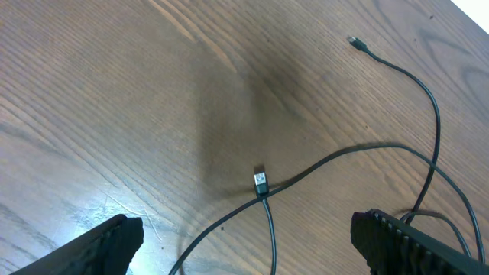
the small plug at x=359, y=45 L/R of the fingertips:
right
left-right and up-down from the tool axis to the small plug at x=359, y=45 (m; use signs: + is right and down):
0.161, -0.036
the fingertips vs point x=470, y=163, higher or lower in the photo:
lower
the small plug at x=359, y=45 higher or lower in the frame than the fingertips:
higher
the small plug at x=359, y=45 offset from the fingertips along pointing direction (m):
0.305
